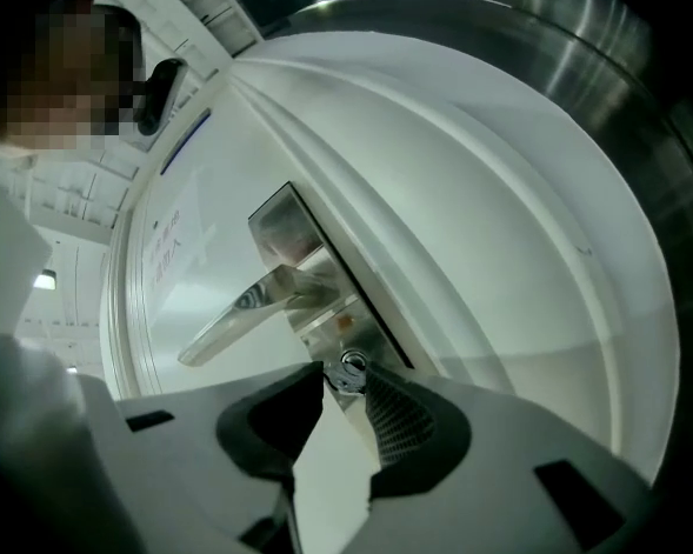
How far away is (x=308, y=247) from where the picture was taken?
0.158m

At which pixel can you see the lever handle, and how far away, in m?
[246, 316], 0.101 m

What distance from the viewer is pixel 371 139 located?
117 millimetres

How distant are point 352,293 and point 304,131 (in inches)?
6.83

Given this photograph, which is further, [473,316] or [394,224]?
[394,224]

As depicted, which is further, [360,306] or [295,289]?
[360,306]

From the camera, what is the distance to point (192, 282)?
0.748 feet

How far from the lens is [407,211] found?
0.106m

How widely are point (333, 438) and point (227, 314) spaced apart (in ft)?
0.479

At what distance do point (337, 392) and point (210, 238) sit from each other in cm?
27.1

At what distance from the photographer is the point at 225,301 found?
197mm

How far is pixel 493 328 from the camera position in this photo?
8.1 cm

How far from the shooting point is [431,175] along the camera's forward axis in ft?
0.319

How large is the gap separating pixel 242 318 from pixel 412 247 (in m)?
0.115

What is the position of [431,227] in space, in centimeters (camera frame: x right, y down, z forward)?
(5.1, -3.0, 9.9)

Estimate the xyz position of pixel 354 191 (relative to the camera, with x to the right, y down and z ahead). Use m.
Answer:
(0.006, -0.064, 0.125)

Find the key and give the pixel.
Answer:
[347,367]

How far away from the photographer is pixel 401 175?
0.350 ft
